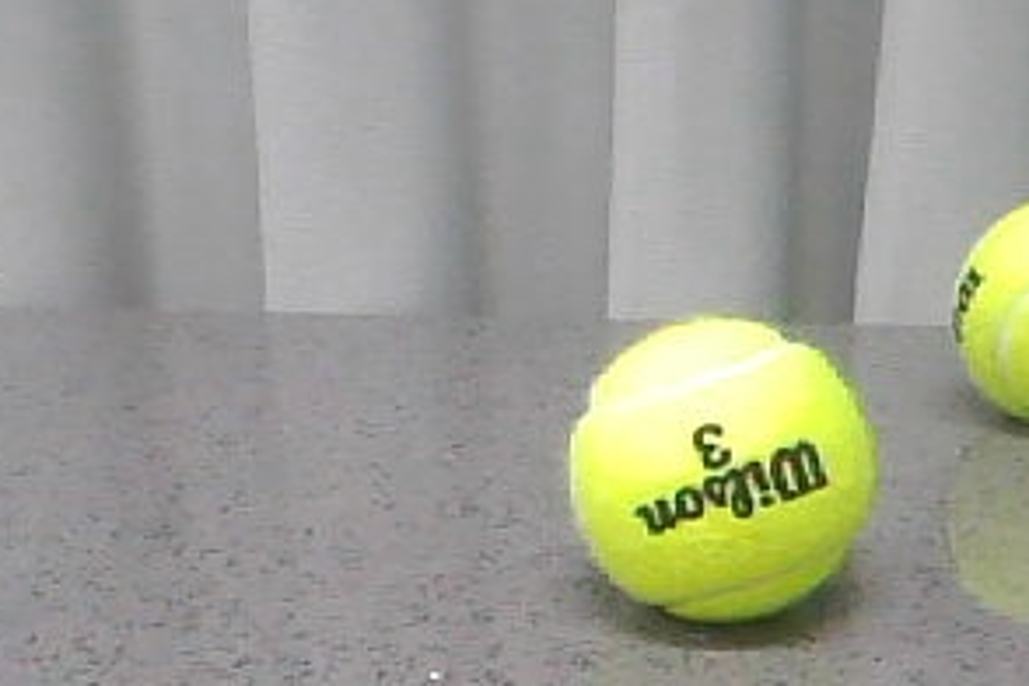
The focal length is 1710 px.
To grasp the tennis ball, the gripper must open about 7.1 centimeters.
